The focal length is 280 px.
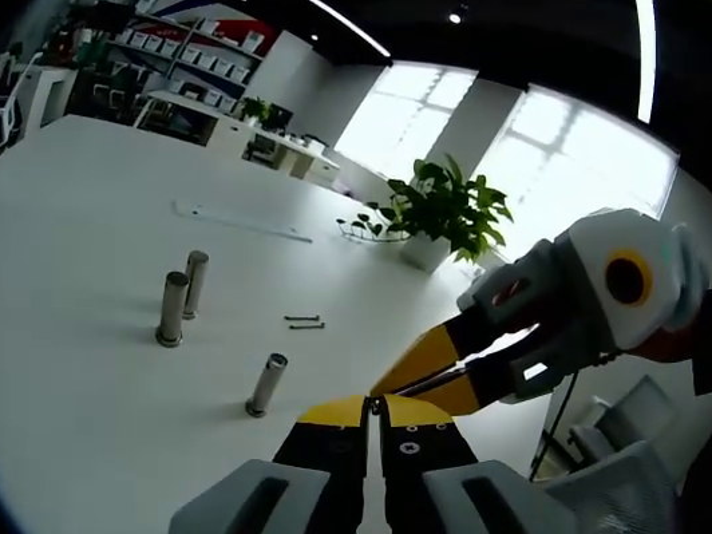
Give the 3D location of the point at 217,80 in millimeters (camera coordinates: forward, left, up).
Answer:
(3776, 2492, 3296)

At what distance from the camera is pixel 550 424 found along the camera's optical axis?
1617 millimetres

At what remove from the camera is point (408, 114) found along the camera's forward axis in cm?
337.1

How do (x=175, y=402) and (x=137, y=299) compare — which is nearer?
(x=175, y=402)

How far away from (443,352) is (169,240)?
1.196ft

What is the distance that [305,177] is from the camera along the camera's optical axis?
3270mm

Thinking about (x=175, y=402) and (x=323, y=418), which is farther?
(x=175, y=402)

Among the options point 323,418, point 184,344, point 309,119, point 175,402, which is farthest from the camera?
point 309,119

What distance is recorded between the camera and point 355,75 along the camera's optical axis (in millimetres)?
4307

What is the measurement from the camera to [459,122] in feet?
8.84

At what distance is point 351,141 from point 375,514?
4450 millimetres

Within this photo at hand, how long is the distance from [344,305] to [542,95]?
3.10m

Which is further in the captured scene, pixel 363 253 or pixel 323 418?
pixel 363 253

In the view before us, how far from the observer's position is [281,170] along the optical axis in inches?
139.77

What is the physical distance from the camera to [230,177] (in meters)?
0.71

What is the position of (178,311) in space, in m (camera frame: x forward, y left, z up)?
(0.192, 0.142, -0.034)

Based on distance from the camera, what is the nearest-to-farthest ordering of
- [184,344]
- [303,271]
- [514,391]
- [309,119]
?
1. [514,391]
2. [184,344]
3. [303,271]
4. [309,119]

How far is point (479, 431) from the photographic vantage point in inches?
12.01

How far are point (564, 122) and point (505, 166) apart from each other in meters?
0.81

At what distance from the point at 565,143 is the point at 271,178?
2.54m

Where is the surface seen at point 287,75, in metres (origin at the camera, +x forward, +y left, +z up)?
(4.444, 1.367, 3.694)

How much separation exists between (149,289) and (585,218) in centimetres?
35.6

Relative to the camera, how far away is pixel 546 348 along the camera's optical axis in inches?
4.79
